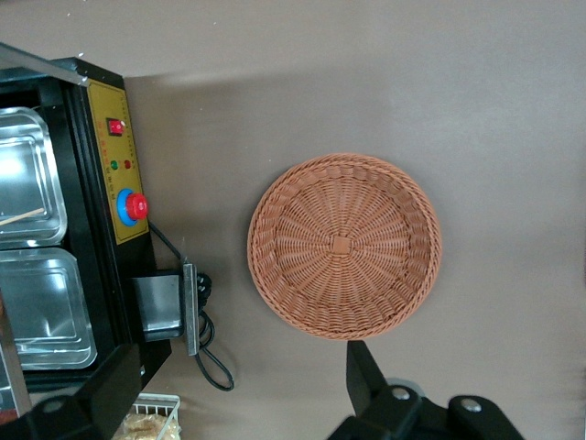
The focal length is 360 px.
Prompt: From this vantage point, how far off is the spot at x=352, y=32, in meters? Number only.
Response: 0.533

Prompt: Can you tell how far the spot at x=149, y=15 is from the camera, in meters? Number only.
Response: 0.554

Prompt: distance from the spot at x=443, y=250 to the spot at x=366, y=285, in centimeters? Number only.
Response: 13.9

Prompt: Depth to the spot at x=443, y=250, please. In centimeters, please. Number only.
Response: 58.3

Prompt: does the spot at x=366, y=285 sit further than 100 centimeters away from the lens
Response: no

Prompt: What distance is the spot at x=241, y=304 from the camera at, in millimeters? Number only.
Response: 632

